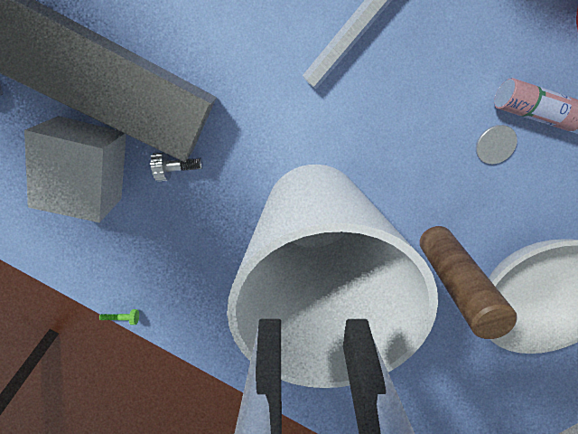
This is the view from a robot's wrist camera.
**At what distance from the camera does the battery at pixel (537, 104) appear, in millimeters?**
Looks like 174 millimeters.

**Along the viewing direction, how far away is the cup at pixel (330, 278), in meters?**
Its depth is about 0.196 meters.

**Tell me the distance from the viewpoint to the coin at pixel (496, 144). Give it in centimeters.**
I'd say 19.5 centimeters.

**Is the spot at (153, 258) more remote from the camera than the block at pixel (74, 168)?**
Yes.

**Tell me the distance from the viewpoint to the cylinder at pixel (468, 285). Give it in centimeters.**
17.1 centimeters or so.

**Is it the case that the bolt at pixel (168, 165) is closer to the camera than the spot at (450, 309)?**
Yes.

